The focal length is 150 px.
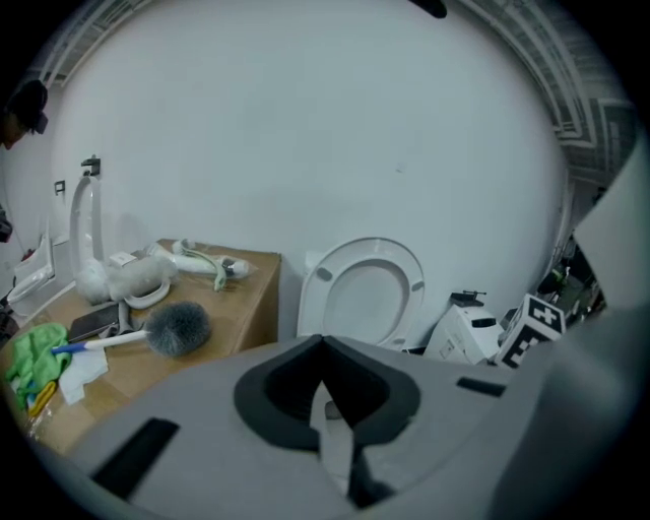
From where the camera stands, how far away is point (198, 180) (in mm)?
435

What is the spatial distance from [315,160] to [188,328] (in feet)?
1.793

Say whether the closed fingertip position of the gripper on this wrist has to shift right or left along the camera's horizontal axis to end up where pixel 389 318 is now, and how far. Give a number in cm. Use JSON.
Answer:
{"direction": "right", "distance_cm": 18.8}

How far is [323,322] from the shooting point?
15.33 inches

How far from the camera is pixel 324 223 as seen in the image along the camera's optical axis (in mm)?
536

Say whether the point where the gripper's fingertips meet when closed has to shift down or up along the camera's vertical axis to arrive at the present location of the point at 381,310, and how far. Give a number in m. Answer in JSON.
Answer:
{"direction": "down", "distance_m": 0.092}

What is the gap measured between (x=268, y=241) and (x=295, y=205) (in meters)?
0.162

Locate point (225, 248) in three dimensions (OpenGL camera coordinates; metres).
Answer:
(-0.376, 0.044, -0.528)

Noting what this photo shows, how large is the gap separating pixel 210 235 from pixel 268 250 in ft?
0.800

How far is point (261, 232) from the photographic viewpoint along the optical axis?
1.736 feet

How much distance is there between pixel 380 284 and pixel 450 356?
27.11 inches

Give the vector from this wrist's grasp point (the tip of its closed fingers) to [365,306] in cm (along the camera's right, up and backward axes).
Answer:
(10.5, -7.5, -29.7)

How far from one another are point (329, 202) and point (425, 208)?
1.283 feet

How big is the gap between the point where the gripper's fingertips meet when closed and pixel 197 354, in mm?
238

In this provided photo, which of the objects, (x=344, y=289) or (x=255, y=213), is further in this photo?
(x=255, y=213)

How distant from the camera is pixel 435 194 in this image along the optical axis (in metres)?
0.519

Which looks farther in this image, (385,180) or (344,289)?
(385,180)

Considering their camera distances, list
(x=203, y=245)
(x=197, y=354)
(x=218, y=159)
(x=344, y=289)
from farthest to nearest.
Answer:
(x=203, y=245) → (x=218, y=159) → (x=344, y=289) → (x=197, y=354)

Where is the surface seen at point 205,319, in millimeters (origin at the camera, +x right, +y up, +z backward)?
(-204, -103, -216)

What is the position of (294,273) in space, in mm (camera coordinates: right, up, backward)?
(-120, -55, -599)

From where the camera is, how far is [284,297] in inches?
25.06

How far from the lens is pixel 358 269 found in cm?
37.3

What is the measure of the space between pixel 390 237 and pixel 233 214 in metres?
0.602

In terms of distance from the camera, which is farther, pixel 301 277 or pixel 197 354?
pixel 301 277

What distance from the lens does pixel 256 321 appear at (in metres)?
0.303

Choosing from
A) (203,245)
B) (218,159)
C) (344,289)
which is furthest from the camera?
(203,245)

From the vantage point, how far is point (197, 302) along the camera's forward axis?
11.04 inches
